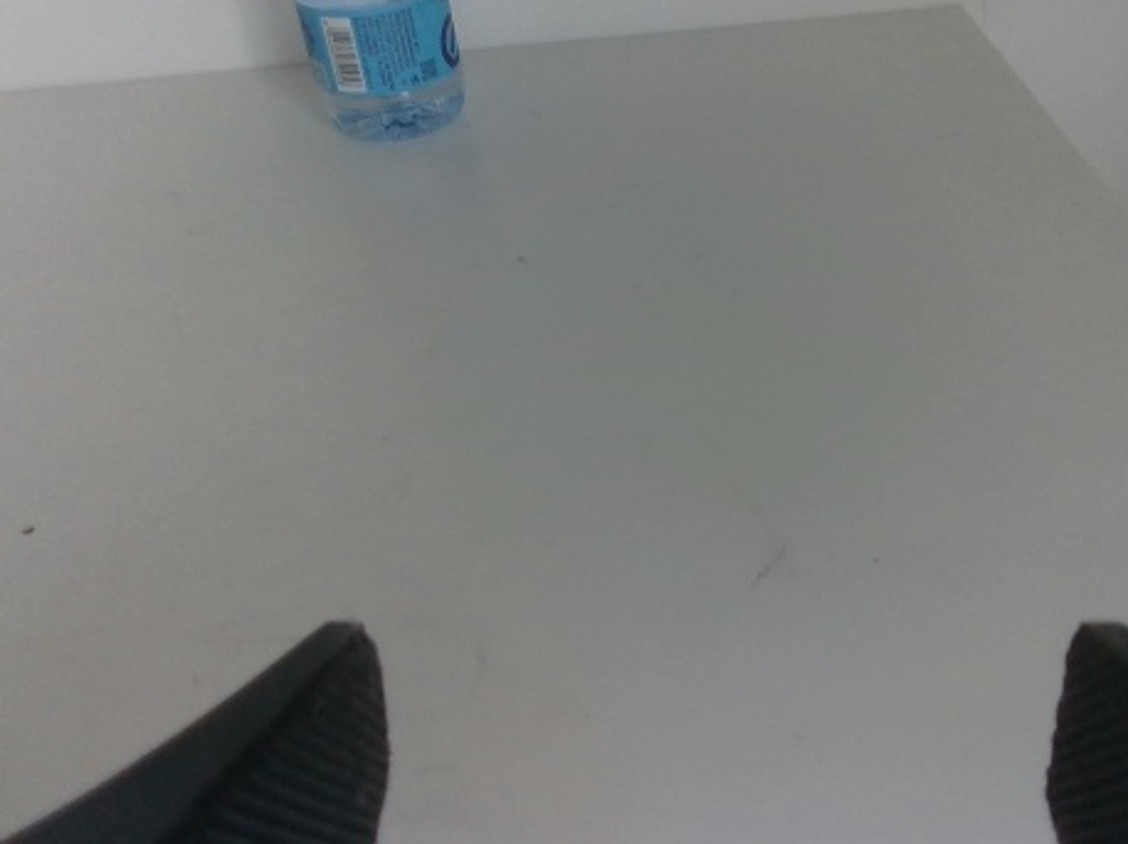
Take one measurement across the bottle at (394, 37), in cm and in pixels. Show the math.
True span ≈ 6.6 cm
Endpoints: (308, 55), (453, 25)
Apparent span = √((453 - 308)² + (55 - 25)²) = 148 px
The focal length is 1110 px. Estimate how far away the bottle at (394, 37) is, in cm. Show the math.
Distance = focal length · true span / apparent span = 1110 · 6.6 / 148 = 49.5 cm
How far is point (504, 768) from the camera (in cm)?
25.4
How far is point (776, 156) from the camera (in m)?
0.484
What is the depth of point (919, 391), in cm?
35.1
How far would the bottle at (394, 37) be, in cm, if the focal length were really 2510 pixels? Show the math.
Distance = focal length · true span / apparent span = 2510 · 6.6 / 148 = 111.9 cm
